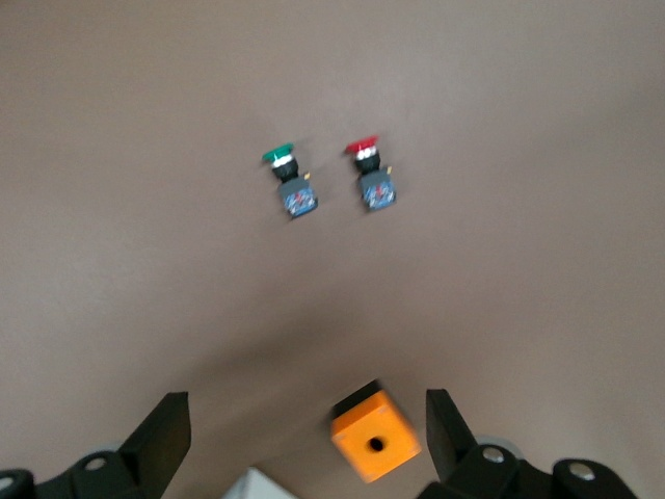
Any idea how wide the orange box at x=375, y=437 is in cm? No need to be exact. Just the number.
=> 8
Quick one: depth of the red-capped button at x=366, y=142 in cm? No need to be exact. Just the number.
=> 44
